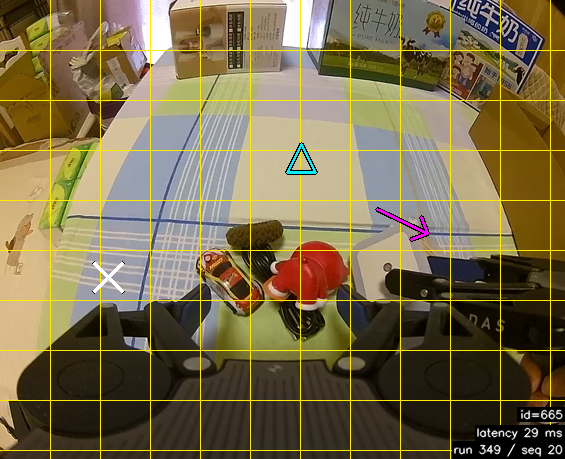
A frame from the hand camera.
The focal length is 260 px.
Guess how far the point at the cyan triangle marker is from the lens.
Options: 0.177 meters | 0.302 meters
0.302 meters
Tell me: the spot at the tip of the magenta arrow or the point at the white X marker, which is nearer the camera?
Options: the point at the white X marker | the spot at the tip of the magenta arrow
the point at the white X marker
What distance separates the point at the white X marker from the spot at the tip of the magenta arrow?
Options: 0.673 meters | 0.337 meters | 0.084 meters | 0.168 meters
0.337 meters
